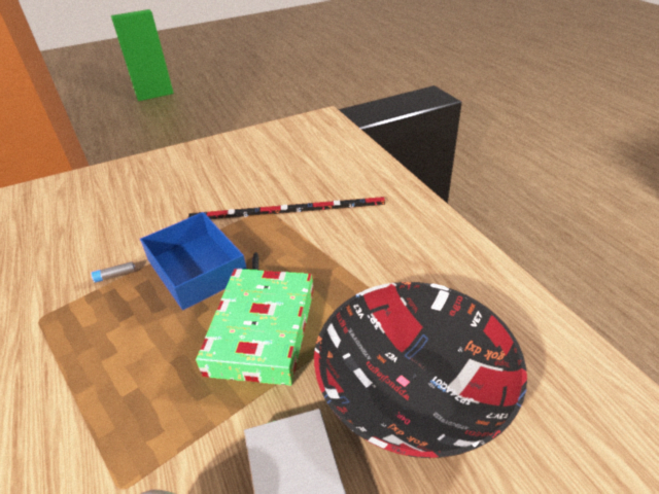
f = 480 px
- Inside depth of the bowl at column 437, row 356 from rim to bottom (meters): 0.047
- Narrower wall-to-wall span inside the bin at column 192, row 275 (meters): 0.085
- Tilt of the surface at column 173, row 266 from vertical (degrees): 90
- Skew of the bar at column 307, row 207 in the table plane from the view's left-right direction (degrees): 5
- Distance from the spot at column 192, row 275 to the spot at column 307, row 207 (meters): 0.193
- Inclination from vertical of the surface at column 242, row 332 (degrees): 90
